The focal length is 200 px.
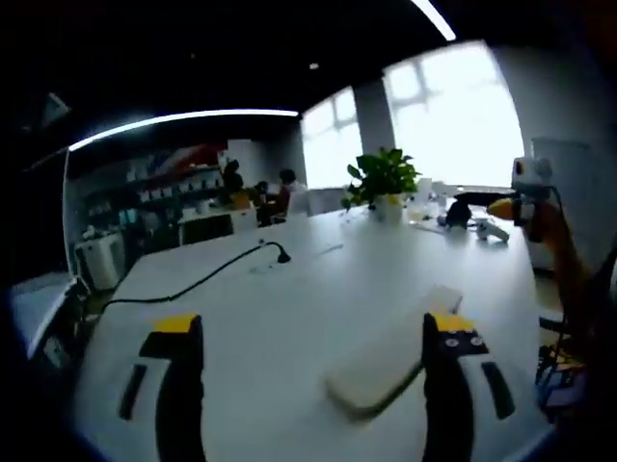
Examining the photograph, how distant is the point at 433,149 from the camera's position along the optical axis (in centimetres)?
204.6

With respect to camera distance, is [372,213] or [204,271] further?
[372,213]

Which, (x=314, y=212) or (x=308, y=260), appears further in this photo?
(x=314, y=212)

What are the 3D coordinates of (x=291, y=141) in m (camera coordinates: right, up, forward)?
(-0.571, 2.125, 4.625)

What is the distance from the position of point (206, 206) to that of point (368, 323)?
115.33 inches

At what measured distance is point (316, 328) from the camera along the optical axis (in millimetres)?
261

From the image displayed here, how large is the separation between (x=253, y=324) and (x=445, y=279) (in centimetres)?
36.4

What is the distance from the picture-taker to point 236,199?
2.739 m

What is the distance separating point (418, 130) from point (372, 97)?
3.047 feet

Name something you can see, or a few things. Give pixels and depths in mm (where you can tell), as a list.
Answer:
- white table (290, 290): 384 mm
- closed cutlery case (390, 367)

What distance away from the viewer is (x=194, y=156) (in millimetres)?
4058

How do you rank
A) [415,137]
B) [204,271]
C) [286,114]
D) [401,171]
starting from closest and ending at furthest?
[204,271] → [401,171] → [415,137] → [286,114]

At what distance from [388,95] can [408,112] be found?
427mm

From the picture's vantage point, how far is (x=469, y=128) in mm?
1557

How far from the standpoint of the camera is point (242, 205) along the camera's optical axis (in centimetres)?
279.3

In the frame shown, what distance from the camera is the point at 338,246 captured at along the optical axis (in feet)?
2.092

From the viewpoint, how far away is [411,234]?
26.75 inches

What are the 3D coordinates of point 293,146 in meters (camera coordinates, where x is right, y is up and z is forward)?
(-0.514, 1.971, 4.583)
